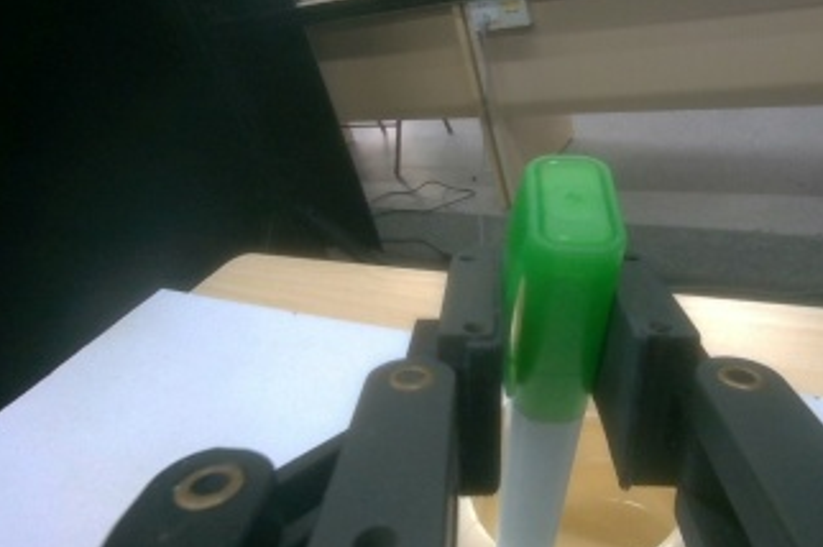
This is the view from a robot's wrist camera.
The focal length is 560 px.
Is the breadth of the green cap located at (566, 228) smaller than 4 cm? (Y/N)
Y

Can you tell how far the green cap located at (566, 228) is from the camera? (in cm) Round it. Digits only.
8

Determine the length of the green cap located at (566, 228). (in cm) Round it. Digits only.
5

